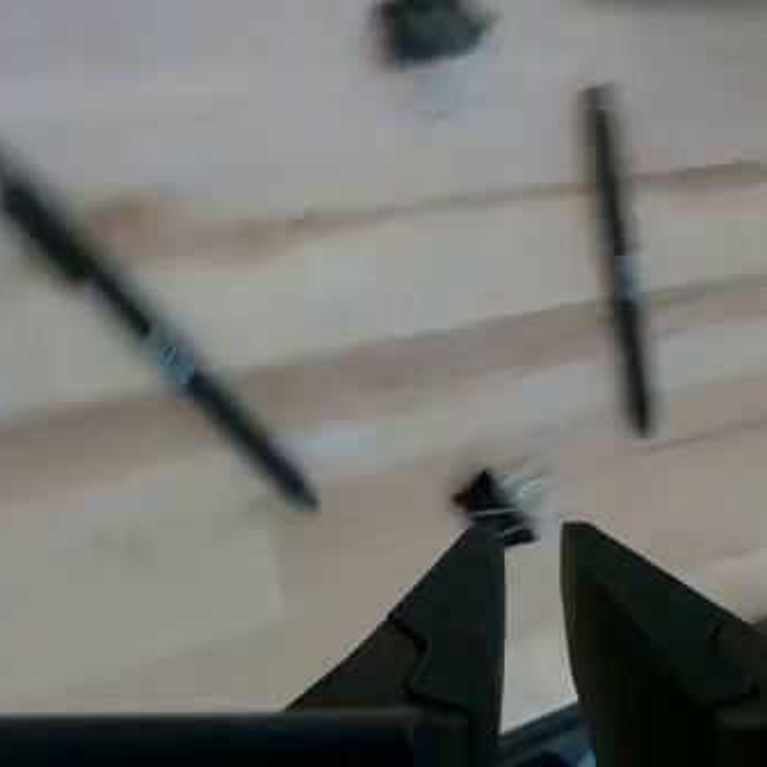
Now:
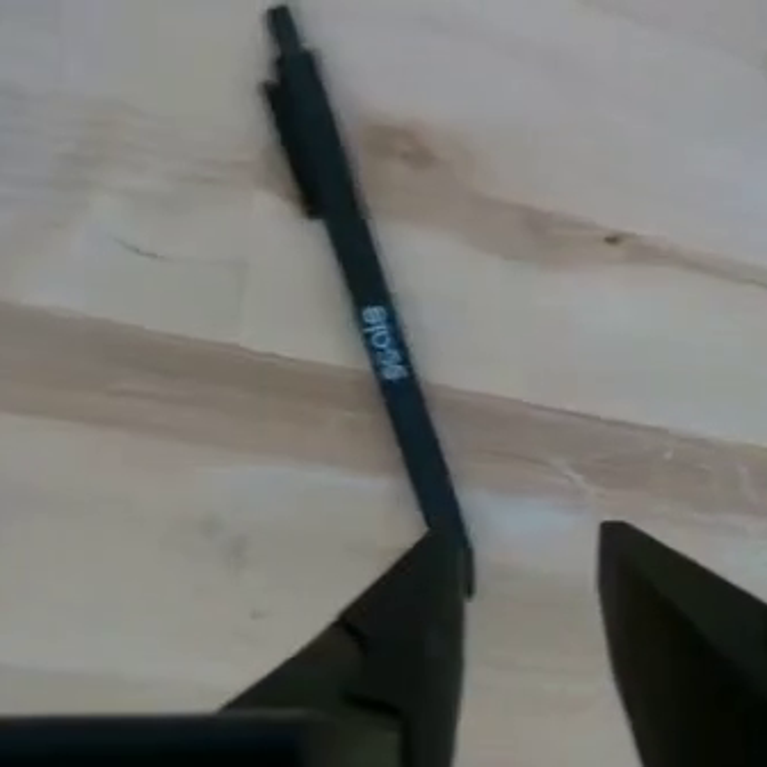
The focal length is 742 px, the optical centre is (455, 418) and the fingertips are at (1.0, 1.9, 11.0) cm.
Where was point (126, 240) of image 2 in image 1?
out of view
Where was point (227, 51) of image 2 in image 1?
out of view
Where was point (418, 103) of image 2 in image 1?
[121, 178]
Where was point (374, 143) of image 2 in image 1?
[102, 216]
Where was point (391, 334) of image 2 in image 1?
[172, 345]
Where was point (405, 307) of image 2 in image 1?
[177, 322]
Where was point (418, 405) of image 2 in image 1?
[215, 389]
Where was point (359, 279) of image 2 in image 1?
[133, 315]
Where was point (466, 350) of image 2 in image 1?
[236, 335]
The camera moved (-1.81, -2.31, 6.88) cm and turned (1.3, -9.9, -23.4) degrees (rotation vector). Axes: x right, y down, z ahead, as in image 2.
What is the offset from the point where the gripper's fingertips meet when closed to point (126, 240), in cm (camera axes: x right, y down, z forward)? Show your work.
In image 1: out of view, so can't triangulate
Estimated depth ~ 16.5 cm
Right of the camera = (x - centre x) * depth / focal length = (126 - 455) * 16.5 / 742 = -7.3 cm
Down from the camera = (y - centre y) * depth / focal length = (240 - 418) * 16.5 / 742 = -4.0 cm
From the fingertips = (right, down, depth) - fingertips = (-7.3, -4.0, 16.5) - (1.0, 1.9, 11.0) = (-8.3, -5.9, 5.5) cm
Is that point where the fingertips would close? no
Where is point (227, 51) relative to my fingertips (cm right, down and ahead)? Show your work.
In image 1: out of view, so can't triangulate
Estimated depth ~ 15.8 cm
Right of the camera = (x - centre x) * depth / focal length = (227 - 455) * 15.8 / 742 = -4.9 cm
Down from the camera = (y - centre y) * depth / focal length = (51 - 418) * 15.8 / 742 = -7.8 cm
From the fingertips = (right, down, depth) - fingertips = (-4.9, -7.8, 15.8) - (1.0, 1.9, 11.0) = (-5.9, -9.7, 4.8) cm
Is that point where the fingertips would close? no
